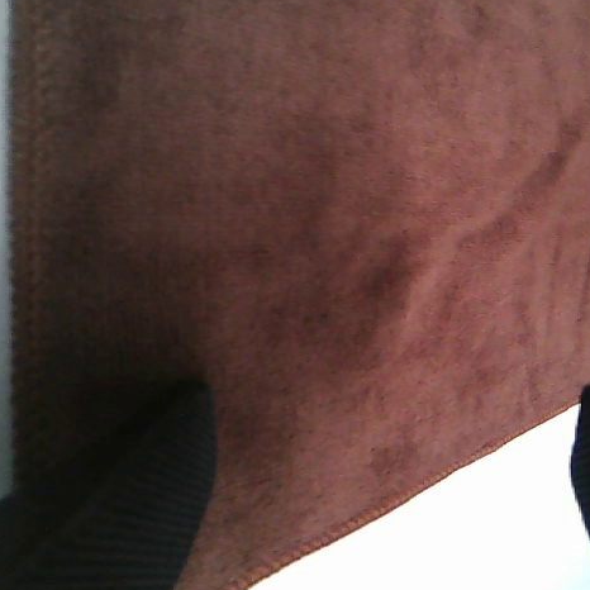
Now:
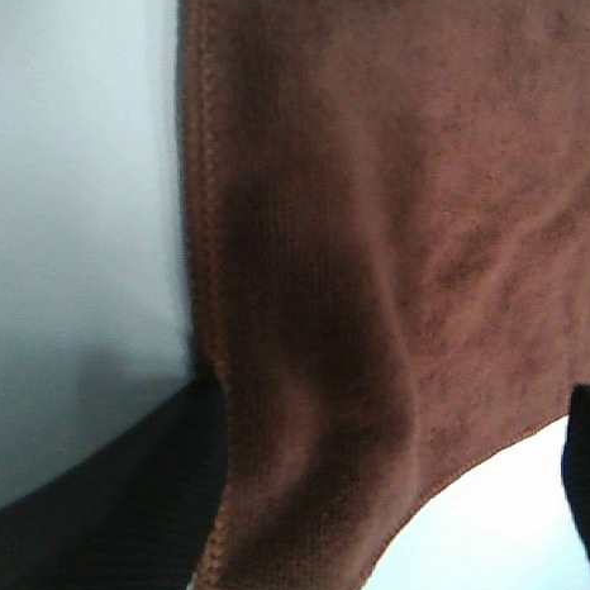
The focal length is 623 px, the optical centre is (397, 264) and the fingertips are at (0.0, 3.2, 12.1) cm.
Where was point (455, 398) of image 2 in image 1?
[396, 414]
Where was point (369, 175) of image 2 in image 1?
[261, 176]
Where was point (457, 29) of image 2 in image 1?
[359, 23]
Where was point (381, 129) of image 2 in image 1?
[276, 128]
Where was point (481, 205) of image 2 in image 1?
[406, 208]
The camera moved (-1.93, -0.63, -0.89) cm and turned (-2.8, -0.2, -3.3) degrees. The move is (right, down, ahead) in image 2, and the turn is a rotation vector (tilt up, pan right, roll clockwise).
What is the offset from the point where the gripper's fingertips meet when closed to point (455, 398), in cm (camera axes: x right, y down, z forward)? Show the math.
Match in image 1: (396, 414)
Lens distortion: small
Without the rotation = (396, 414) rotated by (2.8, 0.2, 3.3) degrees = (391, 382)
Shift in x = 391 - 455 = -64 px
Pixels from centre = 391 - 397 = -6 px
Depth = (focal length · move right - pixels from centre · move ahead) / shift = (623 · (-1.93) - (-6) · (-0.89)) / (-64) = (-1202.39 - 5.34) / (-64) = -1207.73 / (-64) = 18.9 cm
Right of the camera = (x - centre x) · depth / focal length = (455 - 397) · 18.9 / 623 = 1.8 cm
Down from the camera = (y - centre y) · depth / focal length = (398 - 264) · 18.9 / 623 = 4.1 cm
From the fingertips = (right, down, depth) - fingertips = (1.8, 4.1, 18.9) - (0.0, 3.2, 12.1) = (1.8, 0.9, 6.8) cm
Would closing now pinch that exact spot? no
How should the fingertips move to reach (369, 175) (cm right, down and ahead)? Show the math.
Match in image 1: (261, 176)
Lens distortion: small
Without the rotation = (261, 176) rotated by (2.8, 0.2, 3.3) degrees = (268, 137)
Shift in x = 268 - 369 = -101 px
Pixels from centre = 268 - 397 = -129 px
Depth = (focal length · move right - pixels from centre · move ahead) / shift = (623 · (-1.93) - (-129) · (-0.89)) / (-101) = (-1202.39 - 114.81) / (-101) = -1317.2 / (-101) = 13.0 cm
Right of the camera = (x - centre x) · depth / focal length = (369 - 397) · 13.0 / 623 = -0.6 cm
Down from the camera = (y - centre y) · depth / focal length = (175 - 264) · 13.0 / 623 = -1.9 cm
From the fingertips = (right, down, depth) - fingertips = (-0.6, -1.9, 13.0) - (0.0, 3.2, 12.1) = (-0.6, -5.1, 0.9) cm
Would closing now pinch that exact spot? no
